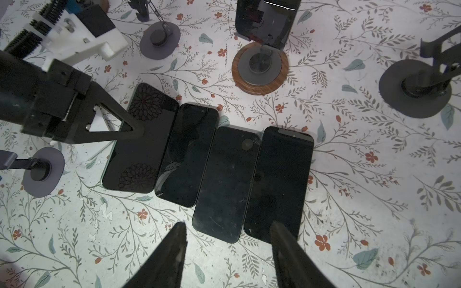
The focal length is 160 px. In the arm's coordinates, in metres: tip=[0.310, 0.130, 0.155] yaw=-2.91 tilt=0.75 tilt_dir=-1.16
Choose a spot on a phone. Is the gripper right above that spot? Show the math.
Phone: at (277, 194)
Where the gripper would land: (243, 205)
Gap right in the image ≈ 0.047 m
Gap up in the image ≈ 0.013 m
Image right, in the arm's axes = (cos(yaw), sin(yaw)) = (cos(-2.91), sin(-2.91)) = (-0.973, -0.230)
Image up, in the arm's axes = (-sin(yaw), cos(yaw)) = (0.230, -0.973)
Move = gap right × image right + gap up × image up = 0.047 × (-0.973, -0.230) + 0.013 × (0.230, -0.973) = (-0.043, -0.023) m
Target = tip + move = (0.310, 0.130) + (-0.043, -0.023) = (0.267, 0.107) m
Length of the move = √((-0.043)² + (-0.023)²) = 0.049 m
Lined up (within 0.02 m)? 0.049 ≥ 0.02, so no
